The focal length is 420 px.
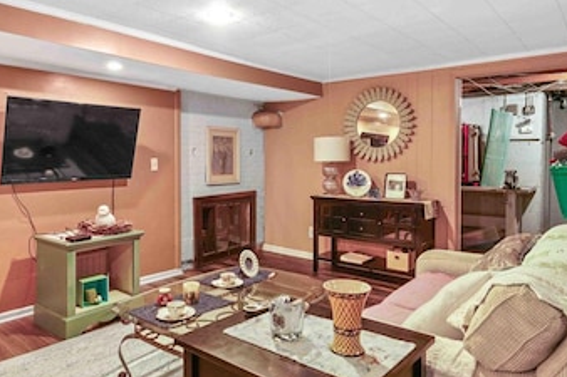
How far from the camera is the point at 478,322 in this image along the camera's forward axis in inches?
55.8

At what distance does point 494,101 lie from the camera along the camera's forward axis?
631 cm

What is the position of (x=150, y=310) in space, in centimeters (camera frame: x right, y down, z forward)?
(-78, 70, 243)

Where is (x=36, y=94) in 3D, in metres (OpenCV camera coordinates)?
(-2.11, -0.80, 3.42)

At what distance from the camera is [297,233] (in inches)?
222

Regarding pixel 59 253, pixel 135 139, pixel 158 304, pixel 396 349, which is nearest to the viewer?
pixel 396 349

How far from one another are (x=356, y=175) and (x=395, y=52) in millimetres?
1449

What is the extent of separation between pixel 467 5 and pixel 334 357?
2.49m

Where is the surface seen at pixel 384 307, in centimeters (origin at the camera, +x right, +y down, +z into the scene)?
(60, 71, 266)

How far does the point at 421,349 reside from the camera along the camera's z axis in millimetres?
1285

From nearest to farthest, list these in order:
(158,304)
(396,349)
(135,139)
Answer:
(396,349) < (158,304) < (135,139)

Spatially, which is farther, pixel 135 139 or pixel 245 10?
pixel 135 139

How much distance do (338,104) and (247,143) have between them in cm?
130

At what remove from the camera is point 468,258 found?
320 cm

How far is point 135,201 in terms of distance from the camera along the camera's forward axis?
425 cm

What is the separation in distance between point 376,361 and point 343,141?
3.72 m

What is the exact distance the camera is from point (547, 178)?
20.4 ft

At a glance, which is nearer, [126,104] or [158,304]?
[158,304]

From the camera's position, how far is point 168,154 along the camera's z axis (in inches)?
179

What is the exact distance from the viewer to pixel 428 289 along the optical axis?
2867 millimetres

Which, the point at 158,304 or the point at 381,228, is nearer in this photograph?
the point at 158,304

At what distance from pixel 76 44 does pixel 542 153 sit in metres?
6.08

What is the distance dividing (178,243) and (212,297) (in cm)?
218
